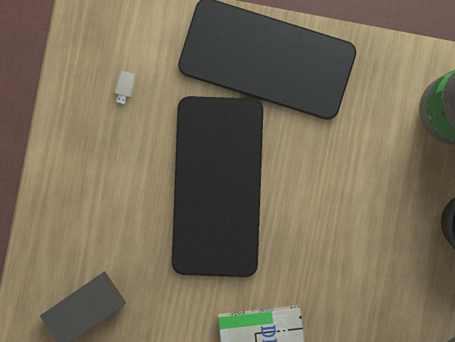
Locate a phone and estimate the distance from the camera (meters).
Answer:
[217,187], 1.056 meters

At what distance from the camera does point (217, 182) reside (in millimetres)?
1056

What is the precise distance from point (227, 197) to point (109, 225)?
0.343 ft

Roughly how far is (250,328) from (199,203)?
11.4cm

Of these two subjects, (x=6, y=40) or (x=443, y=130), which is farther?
(x=6, y=40)

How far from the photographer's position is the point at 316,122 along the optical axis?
1.064 m

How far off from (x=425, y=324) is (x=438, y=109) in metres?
0.201

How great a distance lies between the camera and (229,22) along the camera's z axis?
105.7 centimetres

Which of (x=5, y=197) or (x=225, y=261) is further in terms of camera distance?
(x=5, y=197)

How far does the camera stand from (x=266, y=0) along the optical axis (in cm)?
192.9

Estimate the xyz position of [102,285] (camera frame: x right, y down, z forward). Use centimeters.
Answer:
(-10.3, 9.3, 102.0)

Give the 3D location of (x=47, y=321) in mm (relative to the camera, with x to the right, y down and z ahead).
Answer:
(-148, 123, 1020)

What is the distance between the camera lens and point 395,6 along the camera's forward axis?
192.9cm

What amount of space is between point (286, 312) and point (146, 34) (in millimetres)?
264

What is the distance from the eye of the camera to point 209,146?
3.464 feet

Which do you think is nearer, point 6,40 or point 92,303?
point 92,303

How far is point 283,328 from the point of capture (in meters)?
1.035

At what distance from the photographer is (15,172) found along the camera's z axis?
1.926 meters
